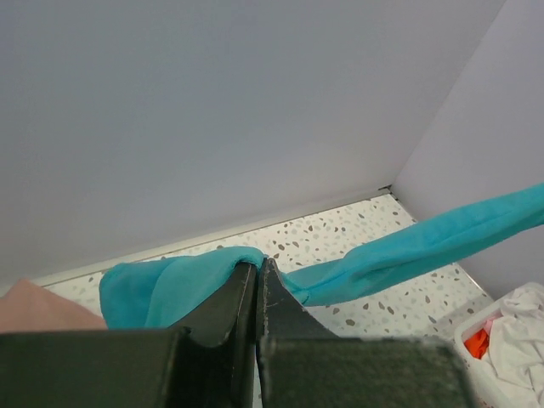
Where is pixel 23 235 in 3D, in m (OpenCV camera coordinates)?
(-0.434, 0.050, 0.559)

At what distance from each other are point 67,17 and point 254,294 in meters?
0.442

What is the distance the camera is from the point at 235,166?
690mm

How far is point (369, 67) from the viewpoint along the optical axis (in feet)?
2.221

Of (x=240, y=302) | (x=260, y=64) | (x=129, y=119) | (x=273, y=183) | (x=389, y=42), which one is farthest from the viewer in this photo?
(x=273, y=183)

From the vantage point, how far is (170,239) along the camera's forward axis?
0.752 meters

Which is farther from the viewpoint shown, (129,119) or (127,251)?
(127,251)

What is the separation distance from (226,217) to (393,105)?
1.608 feet

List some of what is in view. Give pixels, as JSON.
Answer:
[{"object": "teal t-shirt", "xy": [183, 280]}]

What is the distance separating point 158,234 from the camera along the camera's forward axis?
721 mm

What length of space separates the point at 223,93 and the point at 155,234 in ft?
1.133

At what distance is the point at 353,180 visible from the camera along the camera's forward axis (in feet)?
3.175

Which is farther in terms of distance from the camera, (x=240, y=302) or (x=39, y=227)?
(x=39, y=227)

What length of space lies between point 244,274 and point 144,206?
586 millimetres

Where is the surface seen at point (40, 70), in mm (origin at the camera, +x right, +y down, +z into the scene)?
(-293, -169, 404)

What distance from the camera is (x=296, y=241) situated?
2.760 ft

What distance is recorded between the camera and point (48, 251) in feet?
1.989

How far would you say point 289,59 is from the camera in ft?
1.866
